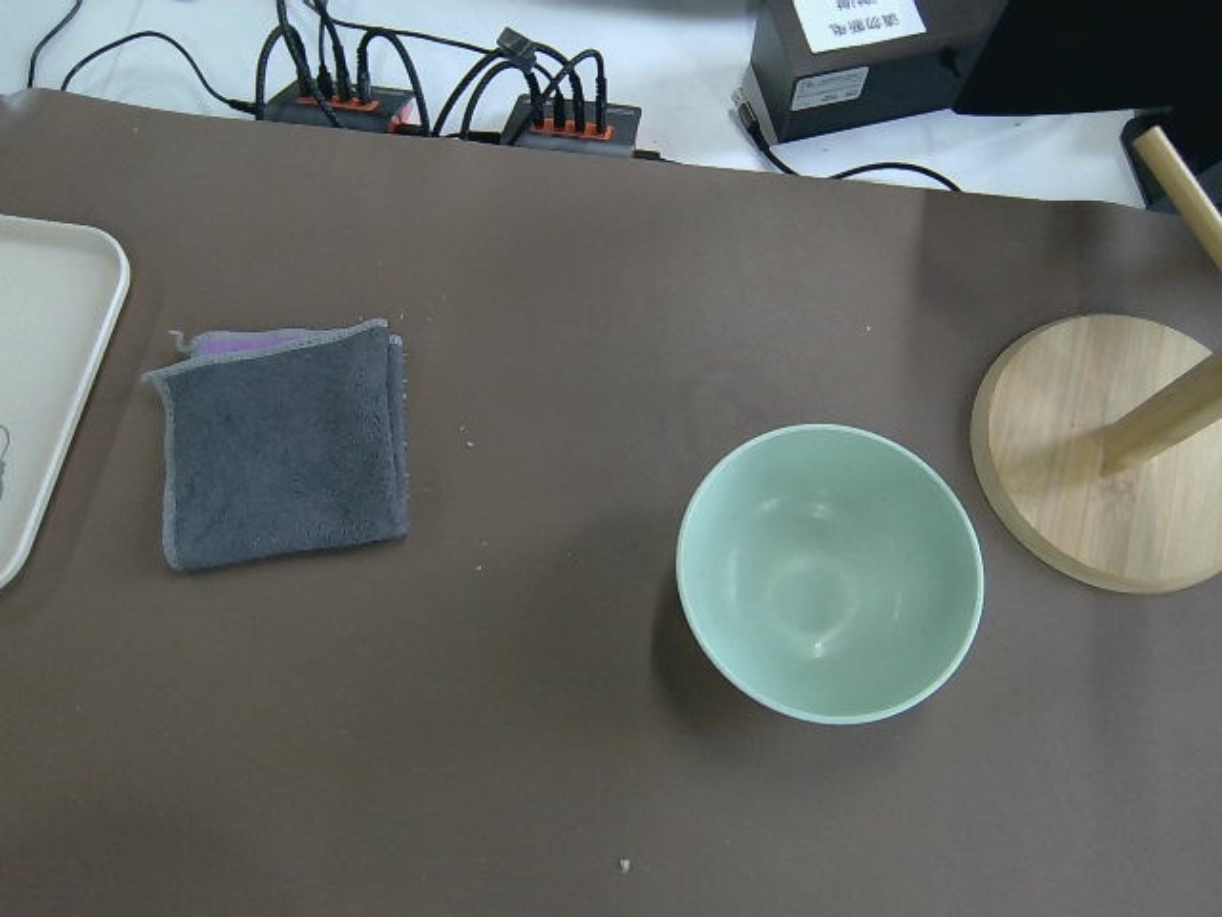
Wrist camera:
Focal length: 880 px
Not the length, the width: how wide is the green bowl, in cm? Just the number. Answer: 13.2
How far into the scene is the green bowl, counting from the camera, in cm? Just the number. Answer: 43.3
How far into the scene is the wooden stand, counting from the camera, in cm? Just the number. Answer: 45.1
